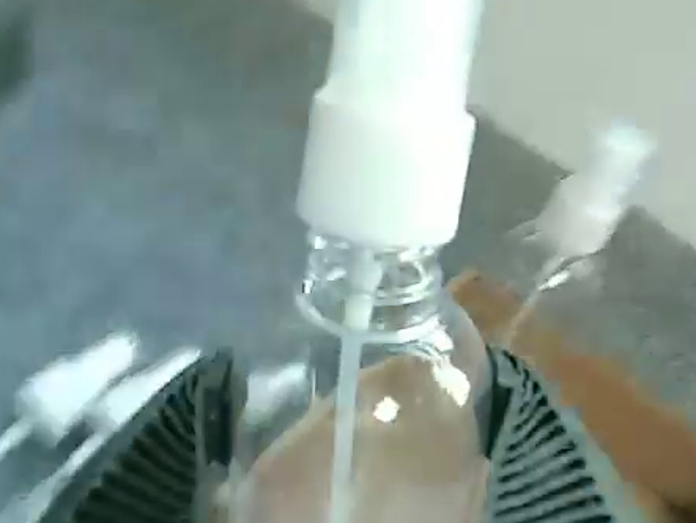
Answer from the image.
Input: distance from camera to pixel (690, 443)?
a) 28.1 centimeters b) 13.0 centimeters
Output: a) 28.1 centimeters
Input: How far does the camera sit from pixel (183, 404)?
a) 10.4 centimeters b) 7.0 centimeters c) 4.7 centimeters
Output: a) 10.4 centimeters
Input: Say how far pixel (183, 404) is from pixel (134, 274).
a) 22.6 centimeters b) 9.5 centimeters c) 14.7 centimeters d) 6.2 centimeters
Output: a) 22.6 centimeters
